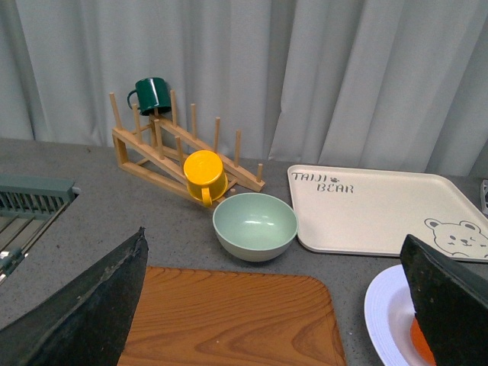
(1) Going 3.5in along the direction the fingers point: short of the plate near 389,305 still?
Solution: Yes.
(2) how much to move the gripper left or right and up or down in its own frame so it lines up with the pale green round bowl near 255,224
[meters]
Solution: Right 0.011m and down 0.259m.
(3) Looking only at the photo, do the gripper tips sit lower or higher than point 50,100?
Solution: Lower.
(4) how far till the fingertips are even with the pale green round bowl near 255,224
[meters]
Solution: ~0.356m.
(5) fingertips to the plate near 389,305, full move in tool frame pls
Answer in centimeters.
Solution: Right 18.6cm, down 27.3cm and forward 19.3cm.
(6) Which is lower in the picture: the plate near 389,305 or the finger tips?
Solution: The plate near 389,305.
